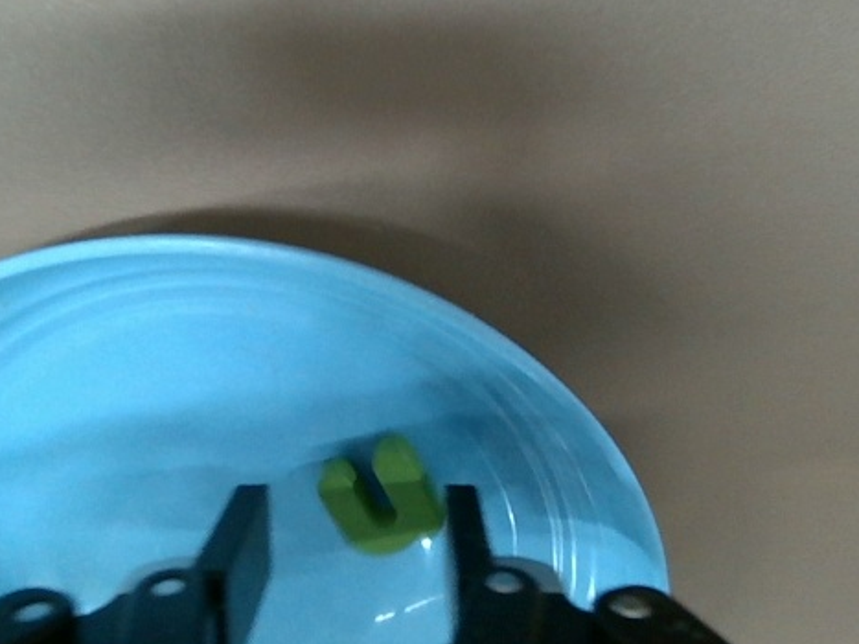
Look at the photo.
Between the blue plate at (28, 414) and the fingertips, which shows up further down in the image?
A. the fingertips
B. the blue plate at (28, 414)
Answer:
A. the fingertips
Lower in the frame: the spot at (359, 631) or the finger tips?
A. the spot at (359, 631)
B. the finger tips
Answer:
A. the spot at (359, 631)
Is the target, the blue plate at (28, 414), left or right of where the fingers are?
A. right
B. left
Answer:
B. left
